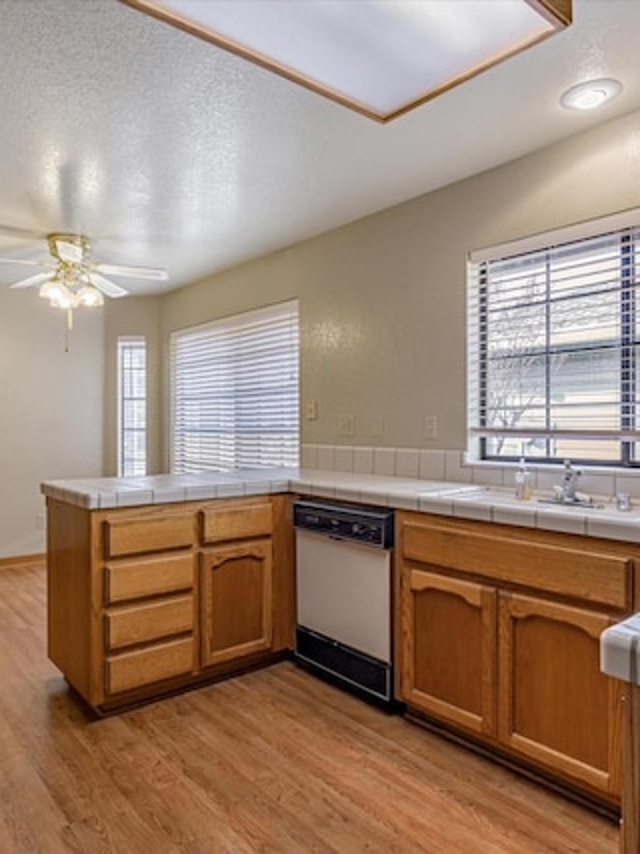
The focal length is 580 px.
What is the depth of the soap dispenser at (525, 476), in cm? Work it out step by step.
Opposite edges: (524, 457), (524, 500)
True span ≈ 17.4 cm
Apparent span = 500 − 457 = 43 px
Depth = focal length × true span ÷ apparent span = 580 × 17.4 ÷ 43 = 234.7 cm
